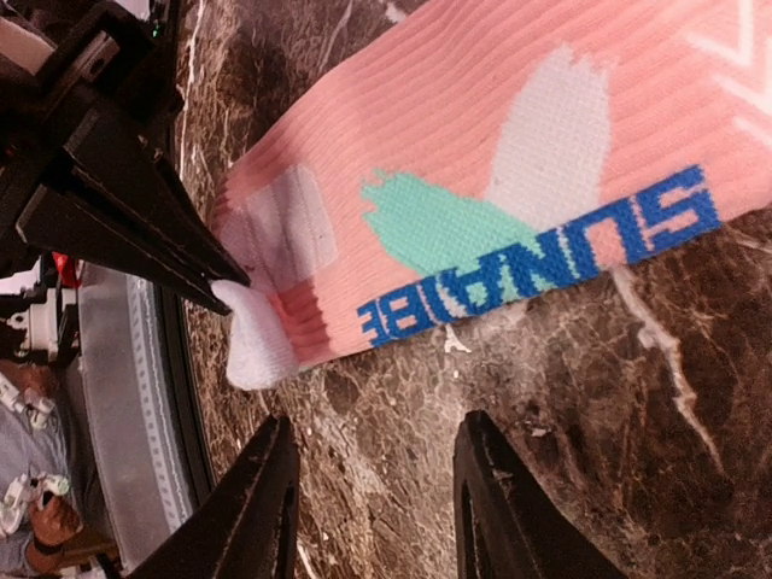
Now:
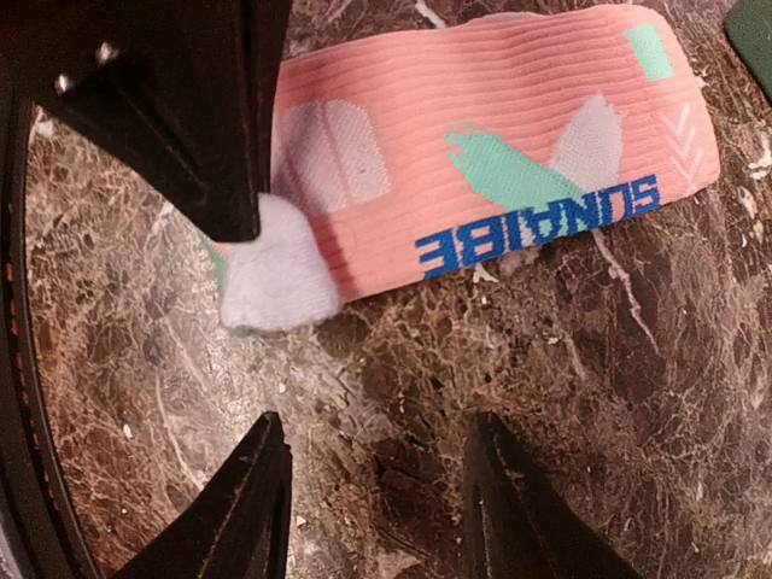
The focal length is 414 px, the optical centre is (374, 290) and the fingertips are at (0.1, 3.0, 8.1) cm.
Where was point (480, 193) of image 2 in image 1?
[394, 256]
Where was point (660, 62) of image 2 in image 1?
out of view
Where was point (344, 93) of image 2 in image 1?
[301, 155]
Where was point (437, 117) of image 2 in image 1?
[357, 167]
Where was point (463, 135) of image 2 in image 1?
[376, 186]
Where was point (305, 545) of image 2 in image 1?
[329, 557]
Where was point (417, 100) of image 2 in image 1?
[342, 150]
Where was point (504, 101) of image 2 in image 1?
[427, 118]
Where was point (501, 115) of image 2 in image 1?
[421, 140]
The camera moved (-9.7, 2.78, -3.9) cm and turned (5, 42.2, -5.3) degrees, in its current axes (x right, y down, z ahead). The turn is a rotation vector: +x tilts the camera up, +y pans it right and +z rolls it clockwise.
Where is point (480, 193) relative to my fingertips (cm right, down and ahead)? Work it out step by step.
Same point in image 1: (394, 256)
Lens distortion: small
With the camera's turn undone = (394, 256) rotated by (-5, -42.2, 5.3) degrees = (37, 275)
Shift in x = 37 − 480 = -443 px
Pixels from centre = 37 − 374 = -337 px
Depth = (focal length × move right − pixels from centre × move ahead) ÷ shift = (414 × (-9.7) − (-337) × (-3.9)) ÷ (-443) = (-4015.8 − 1314.3) ÷ (-443) = -5330.1 ÷ (-443) = 12.0 cm
Right of the camera ≈ 3.2 cm
Down from the camera ≈ -2.9 cm
Offset = (right, down, depth) − fingertips = (3.2, -2.9, 12.0) − (0.1, 3.0, 8.1) = (3.1, -5.9, 3.9) cm
Is that point where the fingertips would close? no
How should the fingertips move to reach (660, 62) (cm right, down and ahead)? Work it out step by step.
Same point in image 1: out of view, so can't triangulate
Depth ≈ 11.1 cm
Right of the camera ≈ 10.6 cm
Down from the camera ≈ -8.4 cm
Offset = (right, down, depth) − fingertips = (10.6, -8.4, 11.1) − (0.1, 3.0, 8.1) = (10.5, -11.4, 3.0) cm
Is that point where the fingertips would close? no
